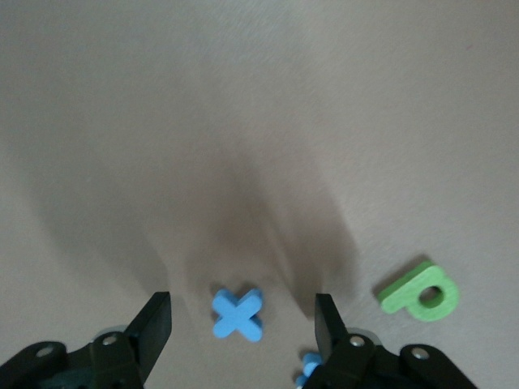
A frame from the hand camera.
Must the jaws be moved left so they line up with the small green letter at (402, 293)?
No.
